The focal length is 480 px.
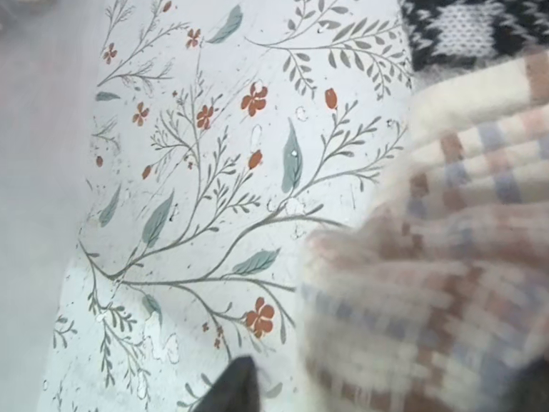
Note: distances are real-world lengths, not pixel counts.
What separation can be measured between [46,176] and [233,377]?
319 mm

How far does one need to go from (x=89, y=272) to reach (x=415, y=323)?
26.3cm

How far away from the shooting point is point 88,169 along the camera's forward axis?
34.3cm

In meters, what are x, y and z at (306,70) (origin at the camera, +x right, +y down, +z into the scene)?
(0.016, -0.061, 0.228)

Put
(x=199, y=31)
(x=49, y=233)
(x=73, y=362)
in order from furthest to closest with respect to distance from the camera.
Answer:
(x=49, y=233) > (x=73, y=362) > (x=199, y=31)

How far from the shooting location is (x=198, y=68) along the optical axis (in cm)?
28.4

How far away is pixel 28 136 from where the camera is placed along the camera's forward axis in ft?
1.33

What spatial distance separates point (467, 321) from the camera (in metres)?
0.09

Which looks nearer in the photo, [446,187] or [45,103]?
[446,187]

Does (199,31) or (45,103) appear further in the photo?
(45,103)

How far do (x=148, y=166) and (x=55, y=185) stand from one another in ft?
0.32

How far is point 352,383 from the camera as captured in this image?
105 millimetres

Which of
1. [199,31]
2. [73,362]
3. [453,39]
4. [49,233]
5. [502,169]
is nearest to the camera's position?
[502,169]

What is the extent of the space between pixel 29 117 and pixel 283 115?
0.836 feet

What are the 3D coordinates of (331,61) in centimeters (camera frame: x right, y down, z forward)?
(2.7, -6.3, 21.7)

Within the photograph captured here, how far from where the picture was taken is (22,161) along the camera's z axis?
0.40 m

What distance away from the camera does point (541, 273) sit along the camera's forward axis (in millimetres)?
94

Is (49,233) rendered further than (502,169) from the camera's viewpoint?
Yes

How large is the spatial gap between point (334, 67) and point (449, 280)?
14.0cm

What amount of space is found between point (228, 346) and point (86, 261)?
128 millimetres

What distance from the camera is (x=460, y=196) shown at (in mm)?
125

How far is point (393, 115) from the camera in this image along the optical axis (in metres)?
0.20

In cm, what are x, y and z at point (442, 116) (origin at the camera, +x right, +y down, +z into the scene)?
(5.1, -2.5, 13.8)
